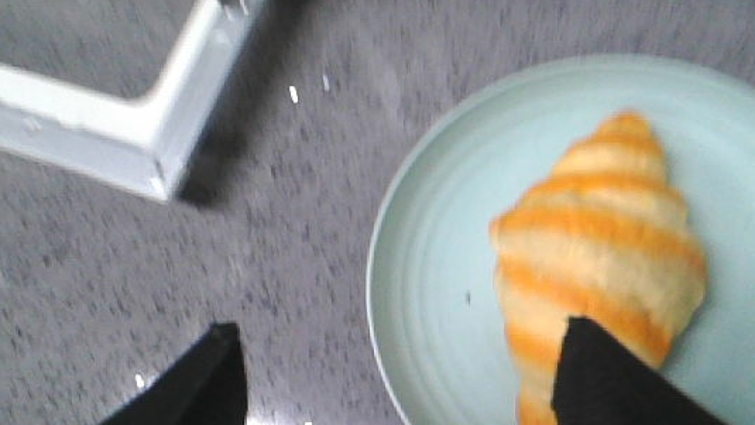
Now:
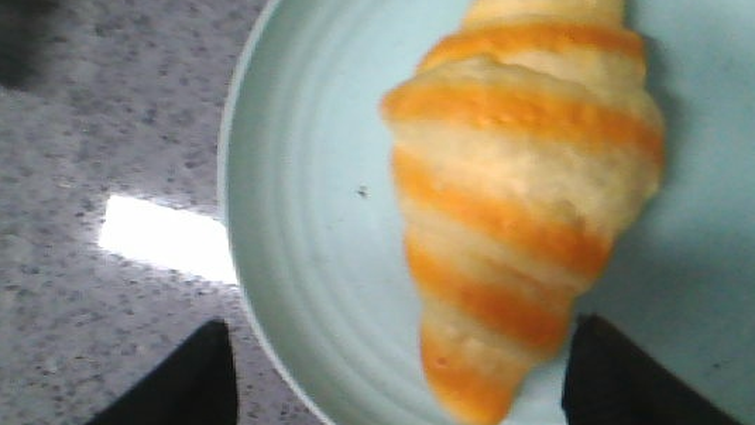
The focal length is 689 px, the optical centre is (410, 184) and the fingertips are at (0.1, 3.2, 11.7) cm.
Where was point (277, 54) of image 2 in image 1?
[411, 191]
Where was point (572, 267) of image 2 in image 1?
[643, 347]
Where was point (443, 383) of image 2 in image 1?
out of view
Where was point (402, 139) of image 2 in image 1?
[509, 246]
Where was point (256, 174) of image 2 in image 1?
[389, 279]
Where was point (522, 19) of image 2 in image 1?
[595, 170]
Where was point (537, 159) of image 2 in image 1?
[613, 260]
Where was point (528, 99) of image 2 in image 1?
[605, 218]
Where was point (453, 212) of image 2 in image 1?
[550, 298]
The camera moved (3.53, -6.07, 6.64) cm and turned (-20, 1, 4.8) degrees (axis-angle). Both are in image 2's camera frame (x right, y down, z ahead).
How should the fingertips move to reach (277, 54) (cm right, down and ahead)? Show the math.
Same point in image 1: (411, 191)
Lens distortion: small
Without the rotation = (411, 191) rotated by (20, -1, -4.8) degrees = (389, -58)
Parallax in x = 389 - 277 = 112 px
Pixels from centre = 389 - 410 = -21 px
Depth = (focal length * move right - pixels from centre * move ahead) / parallax = (689 * 3.53 - (-21) * 6.64) / 112 = (2432.17 - (-139.44)) / 112 = 2571.61 / 112 = 23.0 cm
Right of the camera = (x - centre x) * depth / focal length = (277 - 410) * 23.0 / 689 = -4.4 cm
Down from the camera = (y - centre y) * depth / focal length = (54 - 184) * 23.0 / 689 = -4.3 cm
From the fingertips = (right, down, depth) - fingertips = (-4.4, -4.3, 23.0) - (0.1, 3.2, 11.7) = (-4.5, -7.5, 11.3) cm
Would closing now pinch that exact spot? no
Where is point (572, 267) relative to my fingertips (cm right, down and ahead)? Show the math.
Same point in image 1: (643, 347)
Lens distortion: small
Without the rotation = (643, 347) rotated by (20, -1, -4.8) degrees = (629, 84)
Parallax in y = 84 - 267 = -183 px
Pixels from centre = 84 - 184 = -100 px
Depth = (focal length * move down - pixels from centre * move ahead) / parallax = (689 * (-6.07) - (-100) * 6.64) / (-183) = (-4182.23 - (-664)) / (-183) = -3518.23 / (-183) = 19.2 cm
Right of the camera = (x - centre x) * depth / focal length = (572 - 410) * 19.2 / 689 = 4.5 cm
Down from the camera = (y - centre y) * depth / focal length = (267 - 184) * 19.2 / 689 = 2.3 cm
From the fingertips = (right, down, depth) - fingertips = (4.5, 2.3, 19.2) - (0.1, 3.2, 11.7) = (4.4, -0.9, 7.5) cm
Would closing now pinch that exact spot? no
